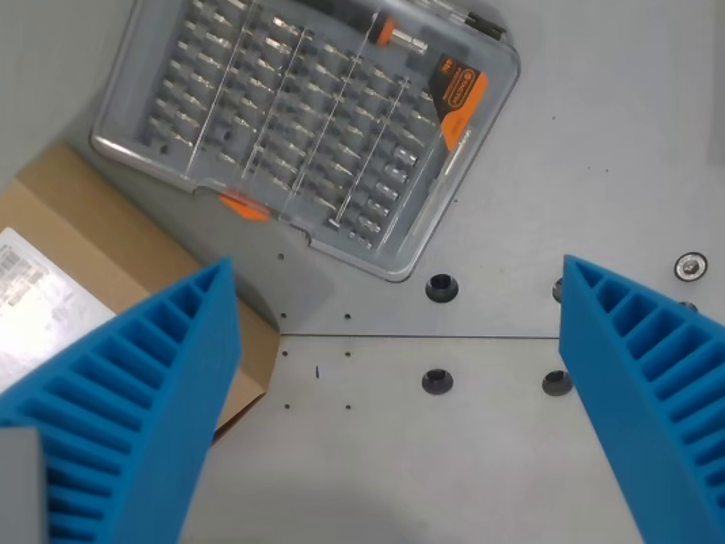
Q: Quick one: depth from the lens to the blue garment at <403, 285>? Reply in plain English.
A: I can't spot any blue garment.
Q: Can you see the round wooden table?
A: no
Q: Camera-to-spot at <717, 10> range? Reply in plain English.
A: About 38.5 cm.
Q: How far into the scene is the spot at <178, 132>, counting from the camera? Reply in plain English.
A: That's 40.3 cm.
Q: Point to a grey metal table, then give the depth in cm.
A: <636, 115>, 40.8 cm
